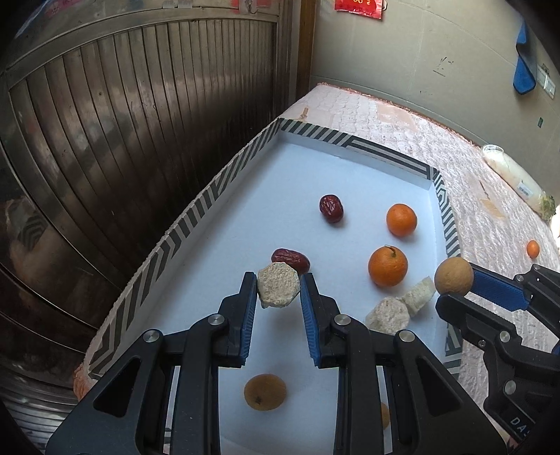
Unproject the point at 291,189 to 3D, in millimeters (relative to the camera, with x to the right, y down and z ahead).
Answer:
(15, -40, 219)

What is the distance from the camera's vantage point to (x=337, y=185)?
227mm

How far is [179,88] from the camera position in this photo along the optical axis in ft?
0.799

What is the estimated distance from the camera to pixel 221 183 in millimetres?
183

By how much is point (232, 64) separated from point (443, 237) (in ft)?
1.473

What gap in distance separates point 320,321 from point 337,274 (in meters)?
0.090

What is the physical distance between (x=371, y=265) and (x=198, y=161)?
13.20 inches

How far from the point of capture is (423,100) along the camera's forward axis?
542mm

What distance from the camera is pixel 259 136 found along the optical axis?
0.222m

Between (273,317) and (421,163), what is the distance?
24.5 cm

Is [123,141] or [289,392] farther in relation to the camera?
[123,141]

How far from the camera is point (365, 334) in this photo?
0.068 m

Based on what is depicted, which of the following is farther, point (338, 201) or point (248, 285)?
point (338, 201)

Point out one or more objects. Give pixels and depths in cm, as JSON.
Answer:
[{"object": "dull brown fruit", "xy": [264, 391], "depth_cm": 9.3}, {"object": "tray", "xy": [383, 151], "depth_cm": 23.2}]

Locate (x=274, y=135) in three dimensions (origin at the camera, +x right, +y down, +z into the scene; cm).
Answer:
(-0.3, -11.8, 25.6)

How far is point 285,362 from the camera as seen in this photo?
0.403 ft

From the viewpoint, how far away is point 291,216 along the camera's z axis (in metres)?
0.197
